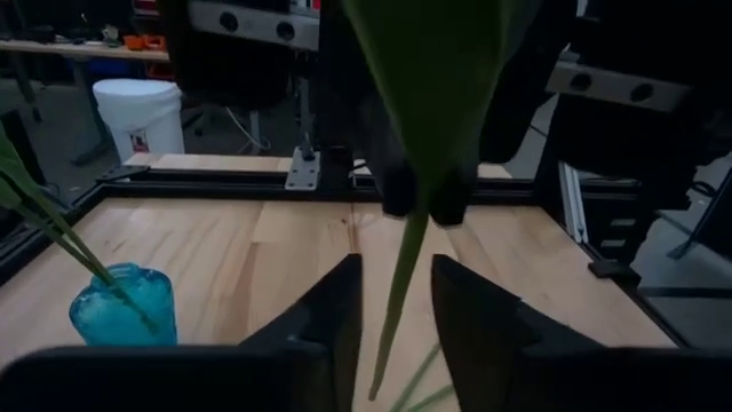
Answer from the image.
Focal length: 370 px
In this picture, how far from the camera is the spot at pixel (653, 293)?
(A) 100.6 centimetres (B) 180.8 centimetres
B
In this picture, how far from the camera is the spot at pixel (127, 196)?
(A) 58.5 centimetres (B) 35.5 centimetres
A
In this picture, how far from the camera is the spot at pixel (580, 71)?
(A) 12.3 centimetres (B) 7.4 centimetres (C) 20.5 centimetres (D) 34.2 centimetres
A
In this picture, how far from the camera is the spot at pixel (488, 377)?
(A) 3.1 centimetres (B) 6.9 centimetres
B
In this picture, how far from the camera is the spot at pixel (713, 244)?
(A) 219.9 centimetres (B) 377.8 centimetres
A
In this picture, how far from the camera is the spot at pixel (586, 76)?
(A) 31.0 centimetres (B) 19.8 centimetres (C) 12.6 centimetres (D) 8.0 centimetres
C
Depth to the spot at pixel (424, 267), please.
(A) 22.5 centimetres (B) 102.7 centimetres (C) 48.1 centimetres (D) 10.5 centimetres
C
What's the 3D distance the spot at pixel (127, 196) to the spot at pixel (488, 377)?
(A) 43.6 centimetres (B) 19.2 centimetres (C) 65.9 centimetres (D) 28.9 centimetres
C
